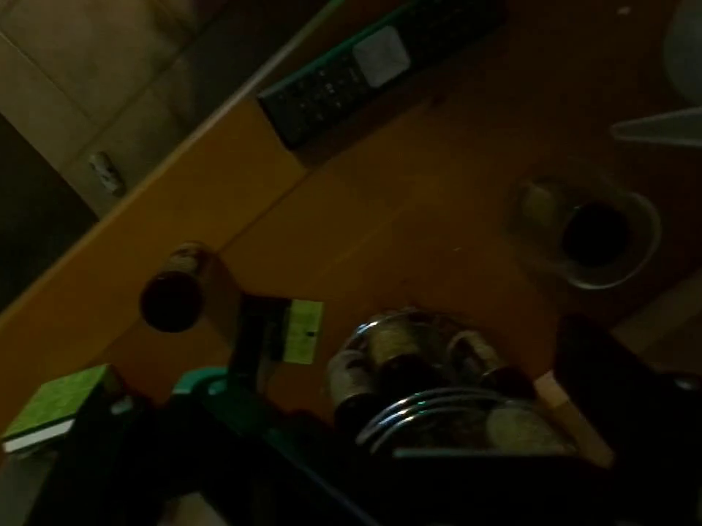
Distance, the surface at (645, 358) to the surface at (557, 231)? about 0.172 metres
depth of the surface at (557, 231) about 0.407 metres
Where along the depth axis is the surface at (645, 358), counting from the camera? about 0.490 metres
Please verify whether the lens is less than 0.2 metres from the surface at (525, 71). no
What's the depth of the surface at (450, 346) in this frame? about 0.491 metres
